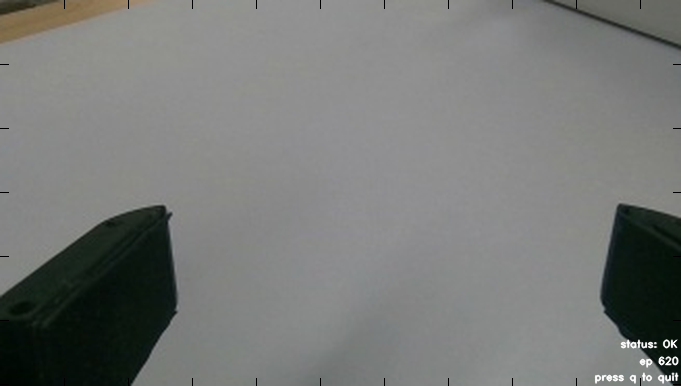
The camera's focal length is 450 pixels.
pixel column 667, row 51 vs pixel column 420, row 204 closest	pixel column 420, row 204
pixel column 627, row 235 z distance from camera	8.3 cm
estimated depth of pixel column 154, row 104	25.7 cm
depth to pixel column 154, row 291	8.2 cm
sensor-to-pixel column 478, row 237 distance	19.9 cm
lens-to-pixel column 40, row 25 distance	35.2 cm
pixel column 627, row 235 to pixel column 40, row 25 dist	42.0 cm
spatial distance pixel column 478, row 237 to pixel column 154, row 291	15.1 cm
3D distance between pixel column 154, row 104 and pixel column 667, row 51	36.1 cm
